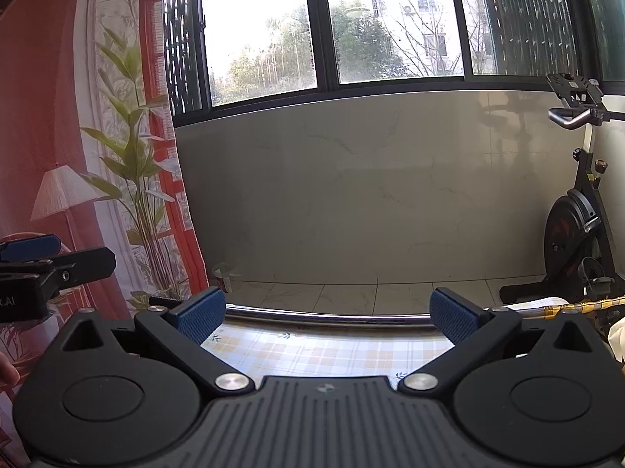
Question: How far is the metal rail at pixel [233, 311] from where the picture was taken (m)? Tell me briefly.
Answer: The depth is 0.703 m.

